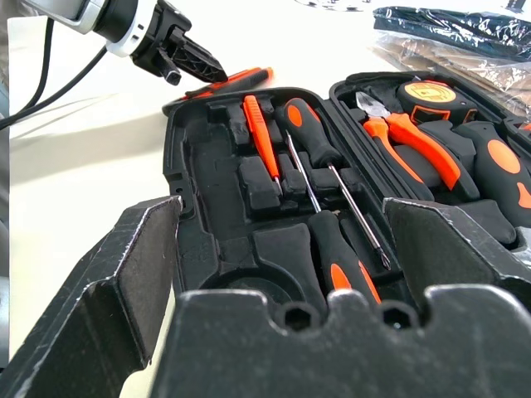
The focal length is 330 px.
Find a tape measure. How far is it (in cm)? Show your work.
Location: (428, 101)
Endpoints: (400, 101), (473, 103)
Size in the image = √((473 - 400)² + (103 - 101)²) = 73 px
True size ≈ 6.3 cm
Distance from the camera = focal length × true size / size in the image = 330 × 6.3 / 73 = 28.5 cm
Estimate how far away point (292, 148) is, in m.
0.264
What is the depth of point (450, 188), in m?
0.236
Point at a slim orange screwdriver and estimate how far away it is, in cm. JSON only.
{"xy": [259, 130], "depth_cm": 26.9}
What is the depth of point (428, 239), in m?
0.077
